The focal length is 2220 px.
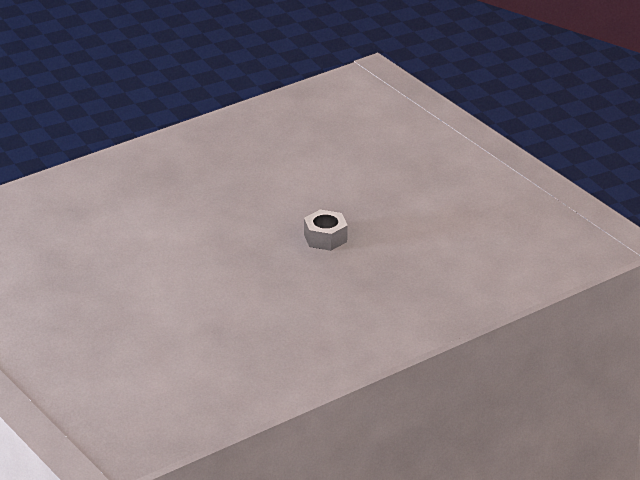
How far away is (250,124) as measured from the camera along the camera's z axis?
1185mm

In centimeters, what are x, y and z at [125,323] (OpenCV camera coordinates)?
(-9.0, 3.9, 103.5)

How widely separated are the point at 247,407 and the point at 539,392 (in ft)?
0.552

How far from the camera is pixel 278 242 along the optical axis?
43.00 inches

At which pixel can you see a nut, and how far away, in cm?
(325,230), 108.3 cm

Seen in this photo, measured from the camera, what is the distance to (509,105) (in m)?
3.721

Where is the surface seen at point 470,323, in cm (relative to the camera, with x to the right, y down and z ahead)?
(7.0, 3.9, 103.8)

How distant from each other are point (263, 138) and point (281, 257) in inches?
4.39

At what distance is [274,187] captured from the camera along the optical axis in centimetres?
113.4

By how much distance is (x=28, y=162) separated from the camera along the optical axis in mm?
3551

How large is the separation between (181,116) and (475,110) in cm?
48.9

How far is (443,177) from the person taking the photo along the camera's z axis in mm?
1144

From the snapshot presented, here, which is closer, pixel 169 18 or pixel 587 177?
pixel 587 177

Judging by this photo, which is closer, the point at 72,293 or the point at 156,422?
the point at 156,422

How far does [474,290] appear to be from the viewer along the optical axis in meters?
1.061

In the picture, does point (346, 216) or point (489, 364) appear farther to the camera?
point (346, 216)

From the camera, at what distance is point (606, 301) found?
1.077 meters

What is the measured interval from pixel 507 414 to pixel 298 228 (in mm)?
139
